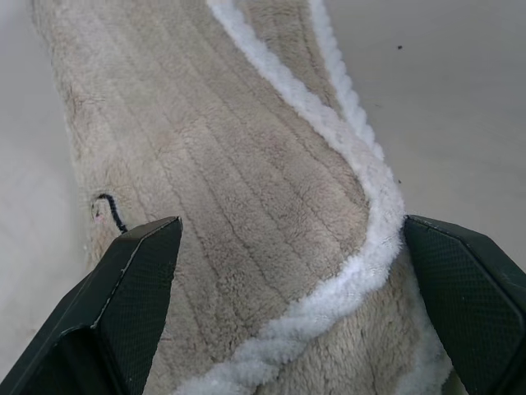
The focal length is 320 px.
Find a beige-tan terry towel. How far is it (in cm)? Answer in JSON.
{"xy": [247, 189], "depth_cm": 10.3}
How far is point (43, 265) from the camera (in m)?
0.129
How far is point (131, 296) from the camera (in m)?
0.066
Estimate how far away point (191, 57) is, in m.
0.131
